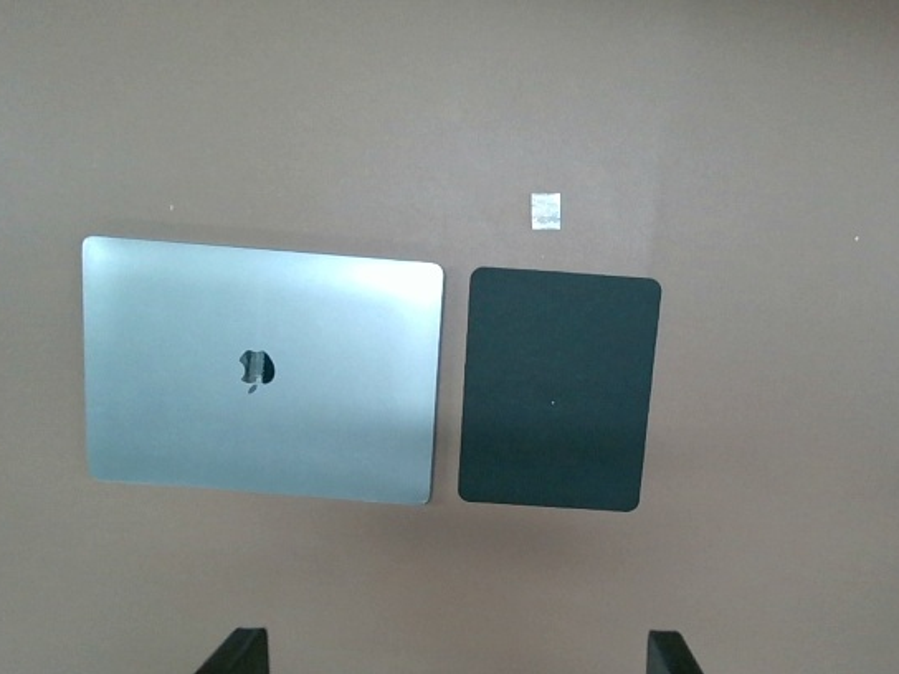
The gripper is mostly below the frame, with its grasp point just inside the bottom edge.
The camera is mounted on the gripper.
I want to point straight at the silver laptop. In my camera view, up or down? up
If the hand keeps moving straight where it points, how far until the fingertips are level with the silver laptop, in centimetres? about 39 centimetres
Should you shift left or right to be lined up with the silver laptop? left
